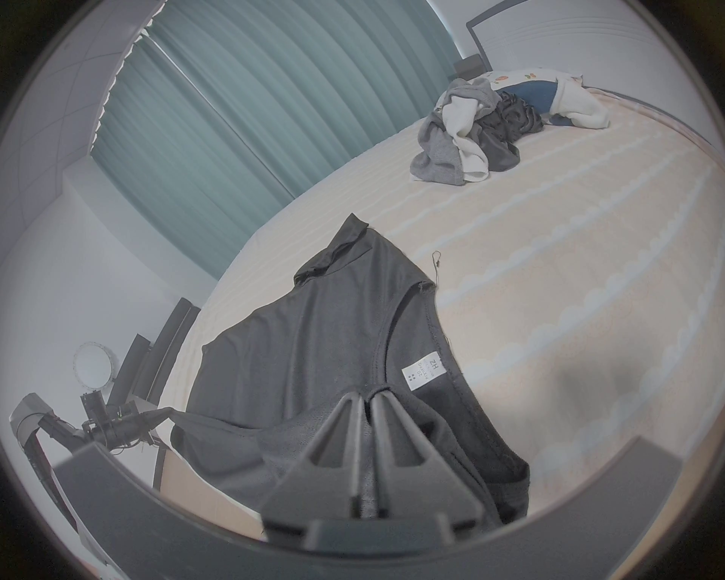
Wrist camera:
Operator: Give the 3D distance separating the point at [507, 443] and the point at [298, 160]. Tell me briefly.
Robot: Just about 5.8 ft.
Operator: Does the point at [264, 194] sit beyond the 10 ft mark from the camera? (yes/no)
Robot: No
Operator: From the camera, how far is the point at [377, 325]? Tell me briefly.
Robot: Roughly 0.7 ft.
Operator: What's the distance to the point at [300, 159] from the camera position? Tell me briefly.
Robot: Looks like 4.3 ft.
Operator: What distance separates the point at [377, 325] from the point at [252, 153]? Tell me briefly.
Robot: Approximately 5.8 ft.
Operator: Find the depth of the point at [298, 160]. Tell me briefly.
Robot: Depth: 4.4 ft.
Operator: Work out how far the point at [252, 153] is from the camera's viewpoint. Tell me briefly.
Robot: 4.1 ft, roughly.
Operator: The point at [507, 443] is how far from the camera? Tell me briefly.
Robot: Somewhere near 0.3 ft.
